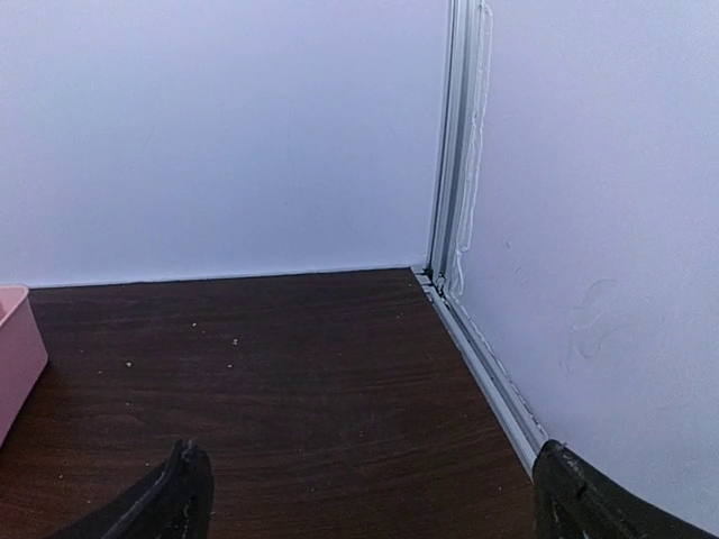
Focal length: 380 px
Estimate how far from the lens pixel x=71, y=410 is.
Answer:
~0.253 meters.
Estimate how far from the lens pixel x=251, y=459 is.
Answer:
~0.246 meters.
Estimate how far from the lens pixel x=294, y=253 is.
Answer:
~0.499 meters.
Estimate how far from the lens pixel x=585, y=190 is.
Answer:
~0.265 meters.
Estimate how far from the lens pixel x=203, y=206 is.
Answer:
~0.445 meters.
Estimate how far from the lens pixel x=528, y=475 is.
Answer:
~0.237 meters.
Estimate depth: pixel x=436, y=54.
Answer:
~0.413 meters.
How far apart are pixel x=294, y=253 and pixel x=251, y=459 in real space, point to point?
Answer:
~0.299 meters.
